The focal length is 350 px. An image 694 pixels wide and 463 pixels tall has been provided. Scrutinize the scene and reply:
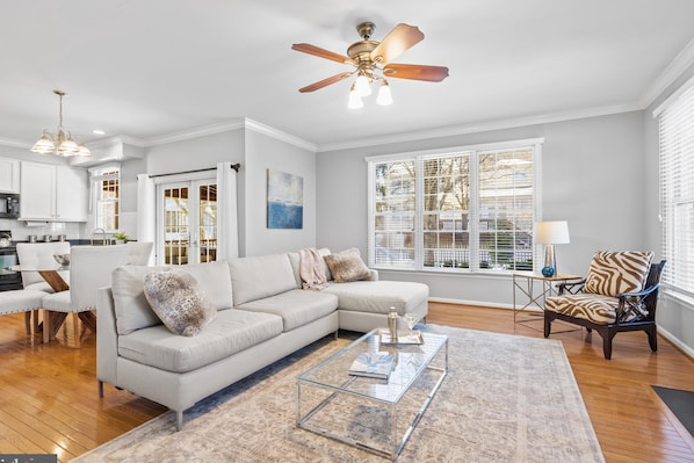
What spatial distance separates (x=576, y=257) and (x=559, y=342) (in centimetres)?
164

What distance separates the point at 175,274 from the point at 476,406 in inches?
85.7

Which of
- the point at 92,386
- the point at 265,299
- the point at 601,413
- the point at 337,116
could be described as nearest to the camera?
the point at 601,413

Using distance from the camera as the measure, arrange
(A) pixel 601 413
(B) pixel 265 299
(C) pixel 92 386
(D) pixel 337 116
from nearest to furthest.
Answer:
(A) pixel 601 413
(C) pixel 92 386
(B) pixel 265 299
(D) pixel 337 116

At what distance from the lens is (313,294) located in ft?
12.2

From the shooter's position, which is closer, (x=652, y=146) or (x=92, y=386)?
(x=92, y=386)

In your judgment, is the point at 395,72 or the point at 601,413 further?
the point at 395,72

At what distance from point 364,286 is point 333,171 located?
2.88 m

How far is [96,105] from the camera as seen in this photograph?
432 cm

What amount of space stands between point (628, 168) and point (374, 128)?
3.34m

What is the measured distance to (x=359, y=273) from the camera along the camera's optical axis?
14.6 ft

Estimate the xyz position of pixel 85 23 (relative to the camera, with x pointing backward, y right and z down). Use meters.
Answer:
(-2.65, -1.95, -1.55)

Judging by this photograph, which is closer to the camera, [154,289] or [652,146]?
[154,289]

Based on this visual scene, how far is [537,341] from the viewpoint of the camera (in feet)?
11.7

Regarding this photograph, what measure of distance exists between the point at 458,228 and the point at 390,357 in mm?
3518

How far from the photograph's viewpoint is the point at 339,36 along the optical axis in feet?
9.29

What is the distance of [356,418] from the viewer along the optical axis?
84.3 inches

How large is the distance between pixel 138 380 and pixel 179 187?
4058 millimetres

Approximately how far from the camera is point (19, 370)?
9.52 ft

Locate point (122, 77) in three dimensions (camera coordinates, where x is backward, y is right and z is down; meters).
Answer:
(-3.55, -2.24, -1.54)

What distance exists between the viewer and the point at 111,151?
5908 millimetres

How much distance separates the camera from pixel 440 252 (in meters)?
5.53

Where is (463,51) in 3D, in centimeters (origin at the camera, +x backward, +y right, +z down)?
(-307, 101, -156)
